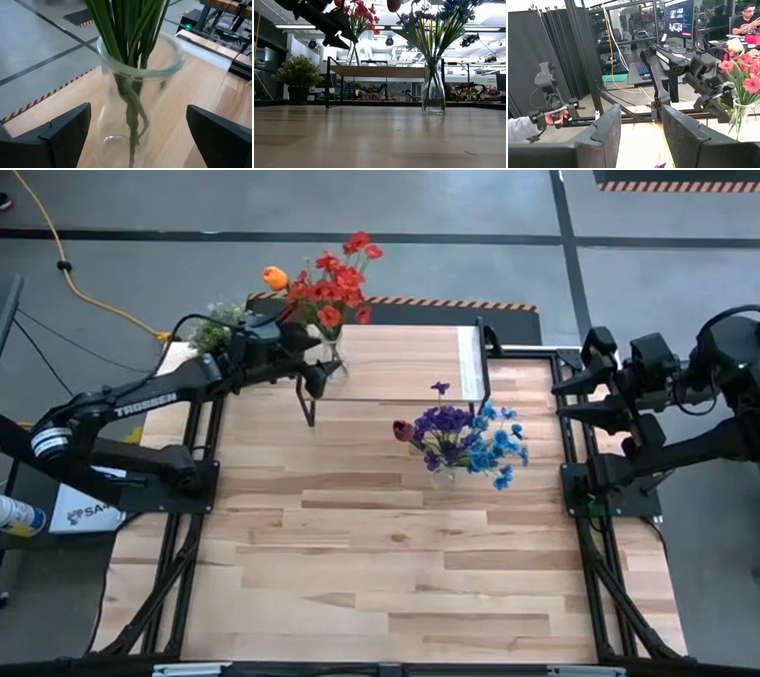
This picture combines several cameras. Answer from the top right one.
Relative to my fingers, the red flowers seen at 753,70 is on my right.
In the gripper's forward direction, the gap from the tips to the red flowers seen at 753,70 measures 252 mm.
